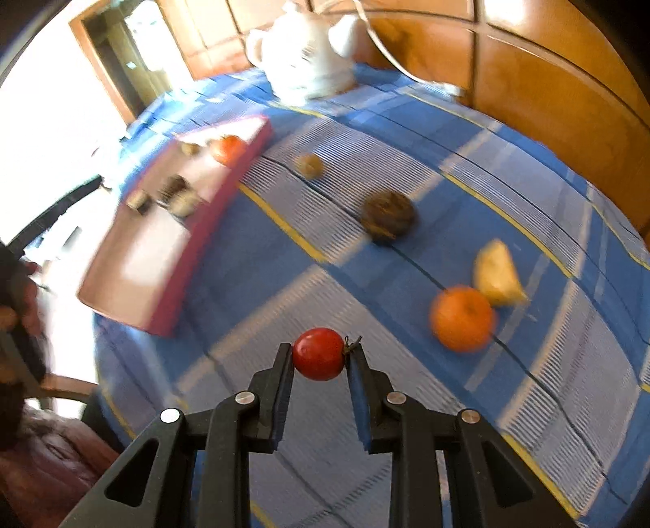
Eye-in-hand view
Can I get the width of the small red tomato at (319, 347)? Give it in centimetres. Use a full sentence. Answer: The span of the small red tomato at (319, 347) from edge to edge is 2.3cm.
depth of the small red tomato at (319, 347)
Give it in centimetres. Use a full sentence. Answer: Along the camera's viewing axis, the small red tomato at (319, 347) is 10.7cm out.
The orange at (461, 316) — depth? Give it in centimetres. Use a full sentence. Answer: From the viewpoint of this photo, the orange at (461, 316) is 12.2cm away.
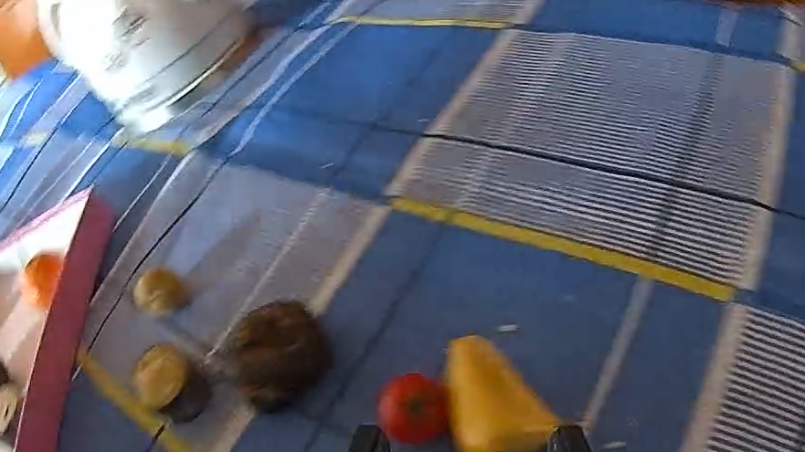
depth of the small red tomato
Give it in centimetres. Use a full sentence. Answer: Along the camera's viewing axis, the small red tomato is 19.0cm out.
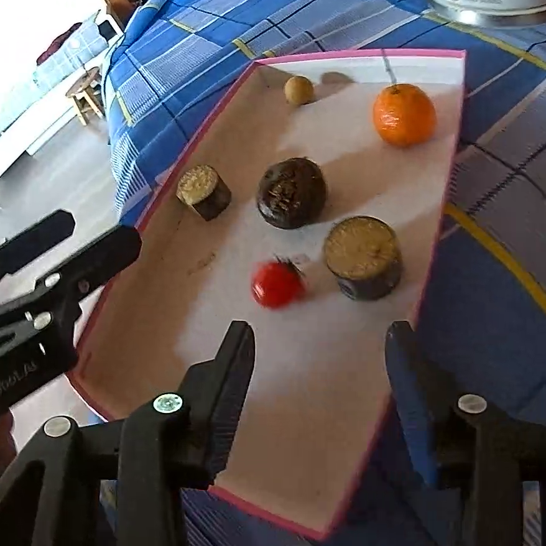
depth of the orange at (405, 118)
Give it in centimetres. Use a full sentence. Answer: Along the camera's viewing axis, the orange at (405, 118) is 22.2cm out.
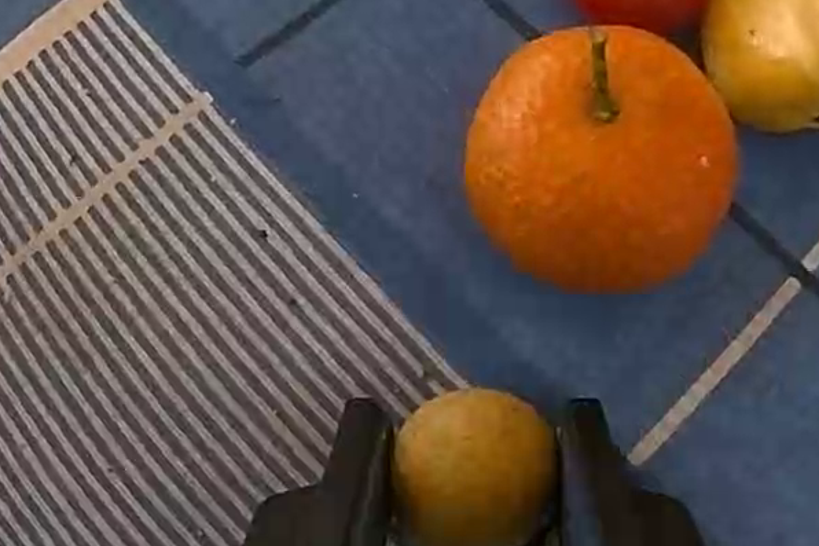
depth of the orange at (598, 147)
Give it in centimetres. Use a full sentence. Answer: Along the camera's viewing axis, the orange at (598, 147) is 10.8cm out.
